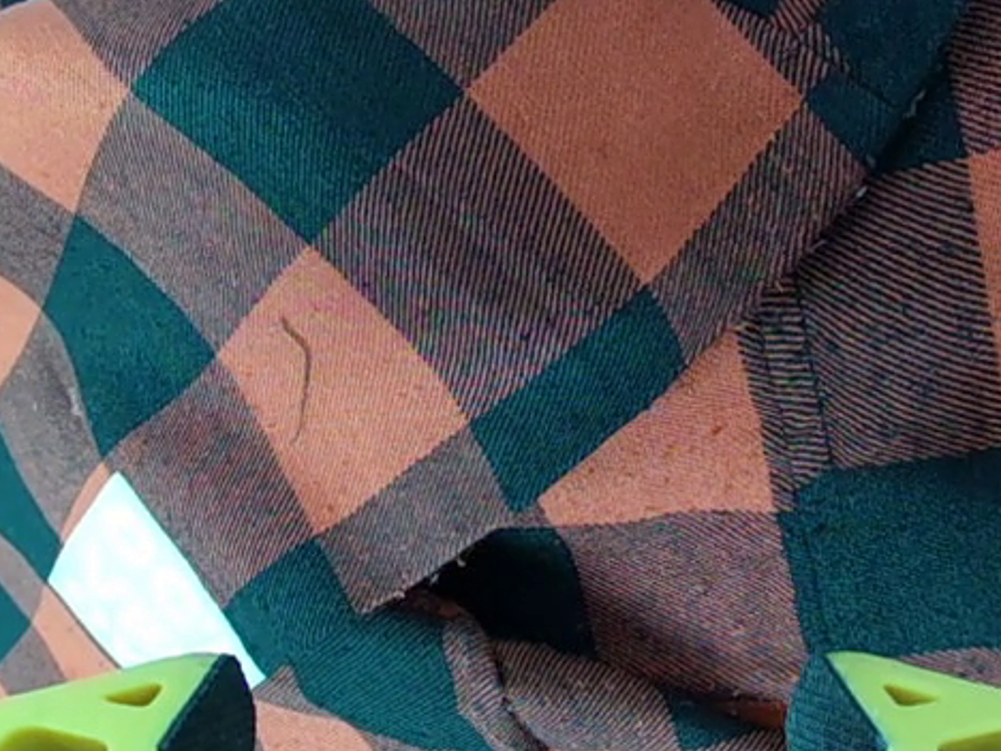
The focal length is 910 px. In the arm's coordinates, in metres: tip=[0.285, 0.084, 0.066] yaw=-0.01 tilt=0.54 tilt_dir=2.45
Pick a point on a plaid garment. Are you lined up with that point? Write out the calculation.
Plaid garment: at (672, 180)
Where the gripper would land: (668, 528)
Offset right in the image ≈ 0.001 m
Offset up in the image ≈ 0.055 m
Image right, in the arm's axes = (cos(yaw), sin(yaw)) = (cos(-0.01), sin(-0.01)) = (1.000, -0.010)
Image up, in the arm's axes = (-sin(yaw), cos(yaw)) = (0.010, 1.000)
Move = offset right * image right + offset up * image up = 0.001 * (1.000, -0.010) + 0.055 * (0.010, 1.000) = (0.002, 0.055) m
Target = tip + move = (0.285, 0.084) + (0.002, 0.055) = (0.287, 0.139) m
Distance to move = sqrt(0.002^2 + 0.055^2) = 0.055 m
Lined up (within 0.02 m)? 0.055 >= 0.02, so no
